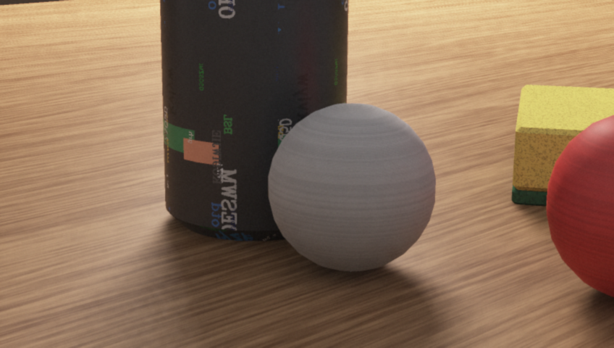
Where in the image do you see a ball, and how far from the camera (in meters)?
(352, 187), 0.334 meters

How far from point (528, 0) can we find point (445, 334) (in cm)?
101.1

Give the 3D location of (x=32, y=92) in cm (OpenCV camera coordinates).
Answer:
(-17.4, -5.2, 67.7)

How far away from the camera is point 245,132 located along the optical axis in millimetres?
379

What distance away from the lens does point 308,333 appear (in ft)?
1.03

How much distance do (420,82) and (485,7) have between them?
49.3 cm

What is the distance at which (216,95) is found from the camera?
377 millimetres

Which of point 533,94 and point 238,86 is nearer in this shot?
point 238,86

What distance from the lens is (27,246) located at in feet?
1.27

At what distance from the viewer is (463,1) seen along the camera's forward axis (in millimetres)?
1245

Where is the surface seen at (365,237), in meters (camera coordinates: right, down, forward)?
(0.018, 0.020, 0.339)

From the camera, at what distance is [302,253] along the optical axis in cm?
35.6

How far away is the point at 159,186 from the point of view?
466 mm

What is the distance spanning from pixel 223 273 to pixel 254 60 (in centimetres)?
7.4

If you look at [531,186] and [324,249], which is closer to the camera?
[324,249]

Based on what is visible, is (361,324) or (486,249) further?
(486,249)

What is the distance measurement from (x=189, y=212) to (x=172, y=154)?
2.2 centimetres

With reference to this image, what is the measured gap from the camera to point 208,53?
1.229 feet
